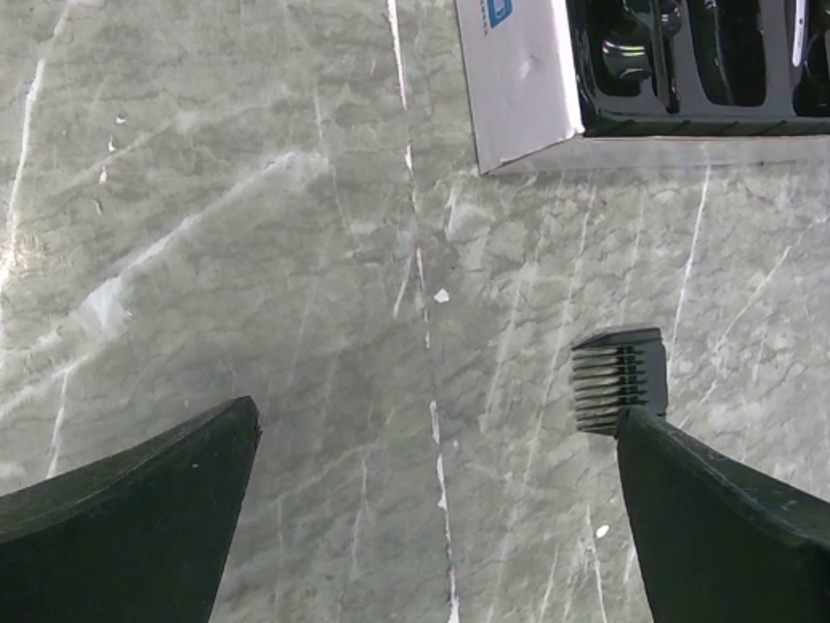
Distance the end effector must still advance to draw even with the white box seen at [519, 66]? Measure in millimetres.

143 millimetres

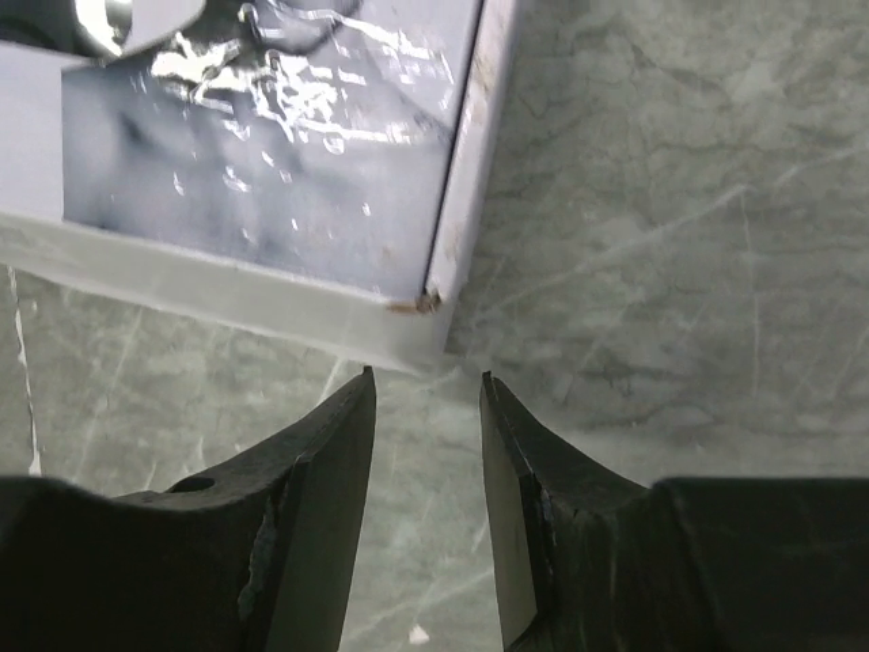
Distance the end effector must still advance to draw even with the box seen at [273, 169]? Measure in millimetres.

18 millimetres

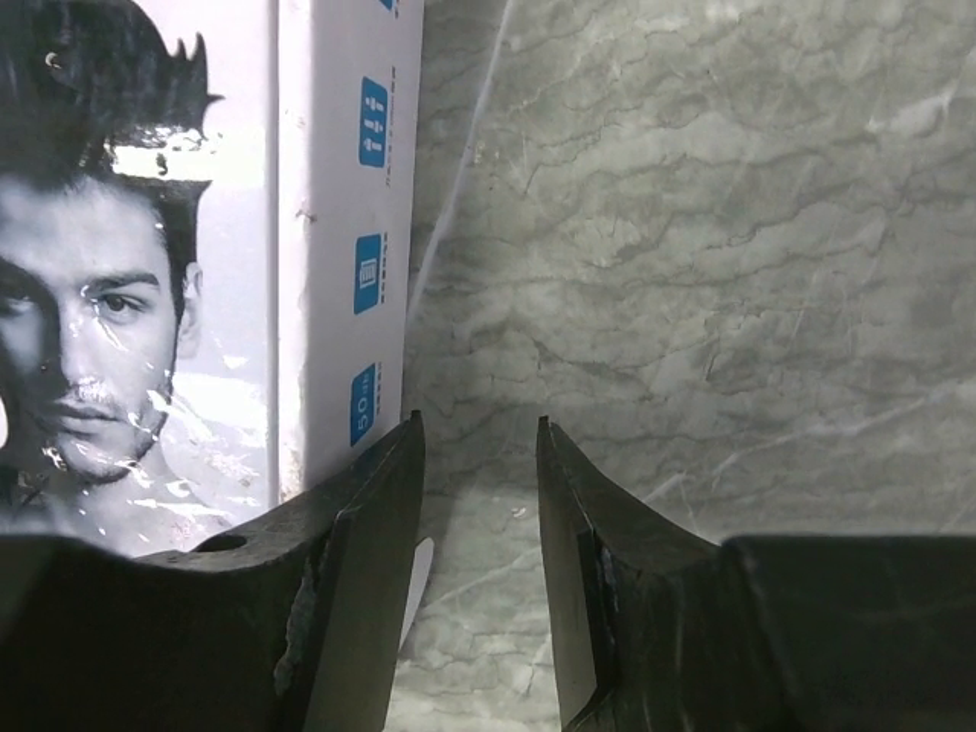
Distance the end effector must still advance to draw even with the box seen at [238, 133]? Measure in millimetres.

6 millimetres

